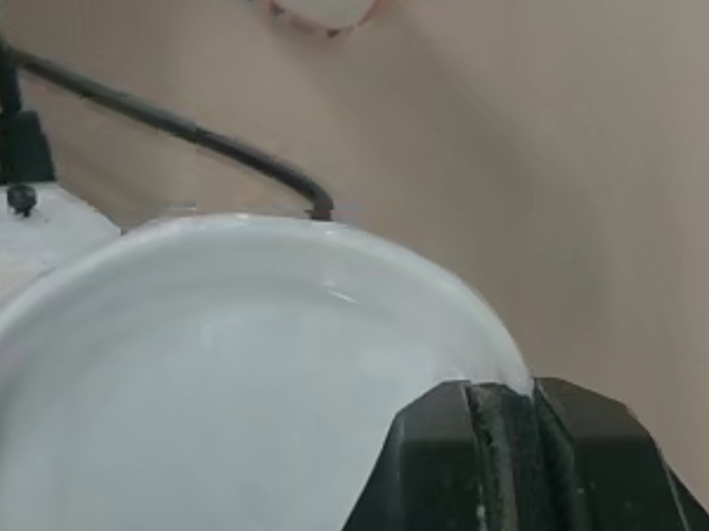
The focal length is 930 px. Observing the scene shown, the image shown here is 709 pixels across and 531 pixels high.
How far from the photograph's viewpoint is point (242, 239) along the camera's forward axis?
0.10 metres

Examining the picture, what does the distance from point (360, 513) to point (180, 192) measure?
0.23 m

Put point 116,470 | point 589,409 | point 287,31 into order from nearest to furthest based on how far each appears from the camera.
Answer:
point 589,409, point 116,470, point 287,31

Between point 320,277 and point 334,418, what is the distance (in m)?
0.02

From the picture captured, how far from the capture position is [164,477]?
10.4 cm

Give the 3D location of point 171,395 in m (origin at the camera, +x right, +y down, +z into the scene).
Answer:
(-0.020, 0.015, 0.106)

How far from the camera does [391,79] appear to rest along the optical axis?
359 mm

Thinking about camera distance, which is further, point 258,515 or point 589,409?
point 258,515

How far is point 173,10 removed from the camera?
0.32 m

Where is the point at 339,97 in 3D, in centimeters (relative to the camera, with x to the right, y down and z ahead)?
(-0.5, -6.0, 34.2)

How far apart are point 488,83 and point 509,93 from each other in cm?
1.1

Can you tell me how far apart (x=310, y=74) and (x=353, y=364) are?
245 millimetres

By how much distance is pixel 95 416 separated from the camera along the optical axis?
103 mm

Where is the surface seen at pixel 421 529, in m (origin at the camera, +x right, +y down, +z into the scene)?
(0.005, 0.019, 0.065)

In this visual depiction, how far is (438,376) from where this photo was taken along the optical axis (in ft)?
0.36

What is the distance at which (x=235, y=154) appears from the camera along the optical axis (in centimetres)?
29.9

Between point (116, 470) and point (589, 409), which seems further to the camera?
point (116, 470)

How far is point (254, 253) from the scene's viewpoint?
0.341 feet

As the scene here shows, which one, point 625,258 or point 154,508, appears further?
point 625,258

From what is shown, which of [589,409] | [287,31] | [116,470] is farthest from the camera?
[287,31]

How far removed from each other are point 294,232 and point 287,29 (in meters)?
0.26

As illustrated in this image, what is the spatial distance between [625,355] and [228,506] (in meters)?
0.28

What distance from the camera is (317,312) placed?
109mm
